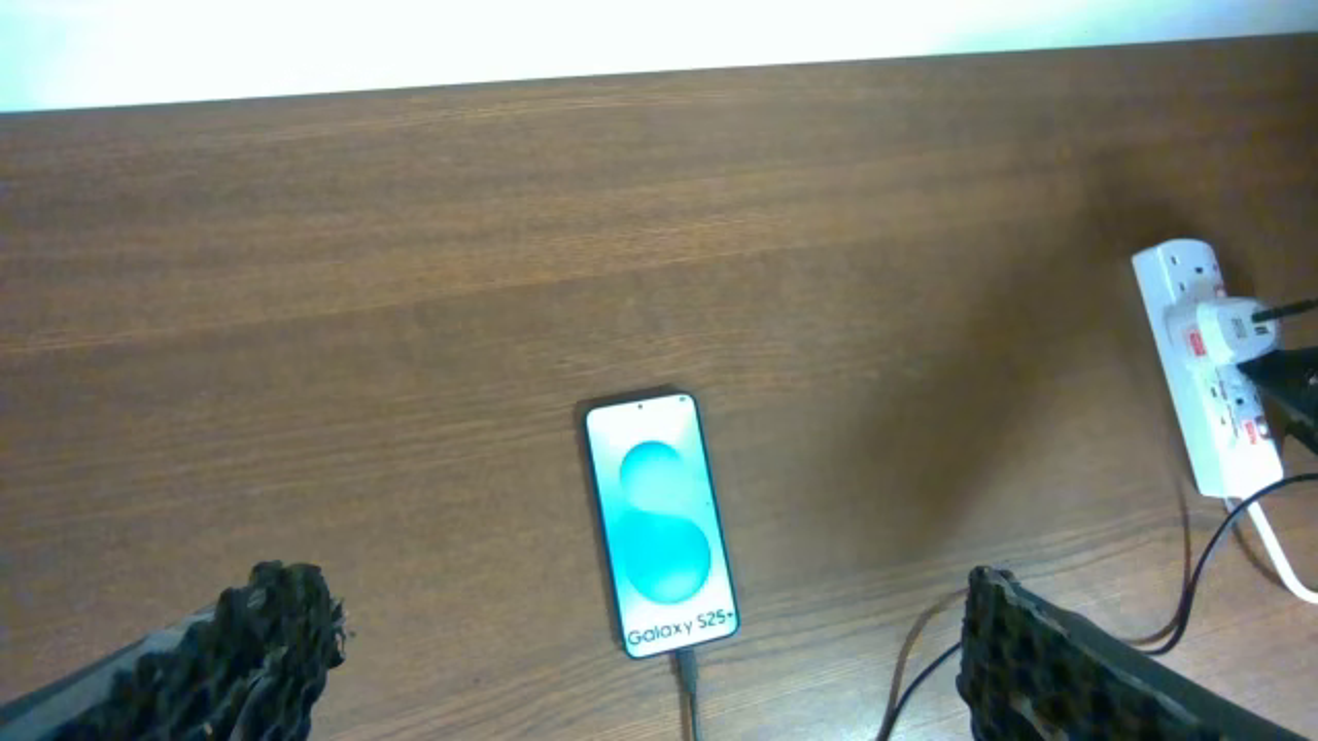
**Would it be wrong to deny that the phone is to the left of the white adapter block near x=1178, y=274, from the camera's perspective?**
yes

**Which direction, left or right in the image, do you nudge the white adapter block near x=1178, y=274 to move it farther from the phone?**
right

